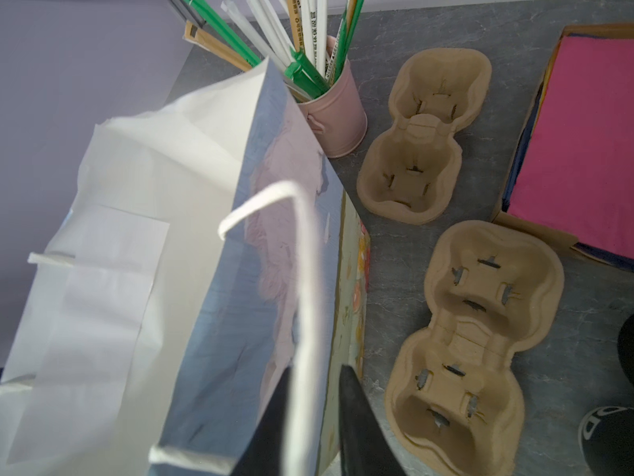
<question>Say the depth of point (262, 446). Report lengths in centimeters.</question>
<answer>It's about 6.3cm away.</answer>
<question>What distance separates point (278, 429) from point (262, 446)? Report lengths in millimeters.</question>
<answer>It's about 11mm.</answer>
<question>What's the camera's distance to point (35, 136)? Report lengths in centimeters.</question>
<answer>Close to 52.6cm.</answer>
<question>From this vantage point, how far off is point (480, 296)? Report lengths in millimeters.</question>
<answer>Point (480, 296) sits about 289mm away.</answer>
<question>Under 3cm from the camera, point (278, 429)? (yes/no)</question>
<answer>No</answer>
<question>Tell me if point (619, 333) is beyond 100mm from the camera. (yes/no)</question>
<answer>Yes</answer>
